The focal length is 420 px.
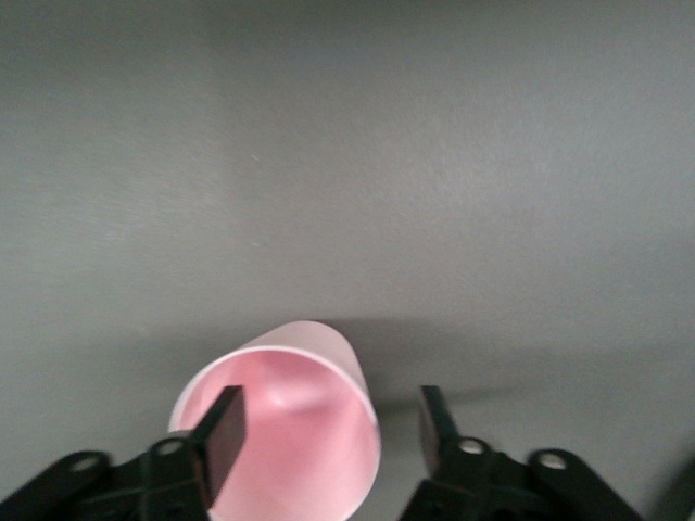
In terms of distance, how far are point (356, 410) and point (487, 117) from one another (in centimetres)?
16.3

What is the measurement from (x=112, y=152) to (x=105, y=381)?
0.13m

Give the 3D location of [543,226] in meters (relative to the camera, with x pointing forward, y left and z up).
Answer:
(0.224, -0.103, 0.019)

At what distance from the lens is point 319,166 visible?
0.23 meters

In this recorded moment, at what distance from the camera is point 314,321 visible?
23.1 cm

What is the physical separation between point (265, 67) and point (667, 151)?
21.7 cm

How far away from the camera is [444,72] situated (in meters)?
0.22

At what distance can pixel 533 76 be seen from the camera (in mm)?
219

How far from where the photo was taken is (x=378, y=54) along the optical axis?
22.0 centimetres

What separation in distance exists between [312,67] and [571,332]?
200 mm

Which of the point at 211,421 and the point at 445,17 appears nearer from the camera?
the point at 211,421

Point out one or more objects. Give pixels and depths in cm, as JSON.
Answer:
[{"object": "cup", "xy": [304, 434], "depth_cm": 19.3}]

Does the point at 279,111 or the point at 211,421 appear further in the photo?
the point at 279,111

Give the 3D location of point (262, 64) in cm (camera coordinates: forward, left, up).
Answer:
(22.2, 4.7, 10.5)

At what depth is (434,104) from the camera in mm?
221

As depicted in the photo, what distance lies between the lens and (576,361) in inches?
9.02

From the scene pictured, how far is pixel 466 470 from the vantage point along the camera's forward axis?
10.3 centimetres
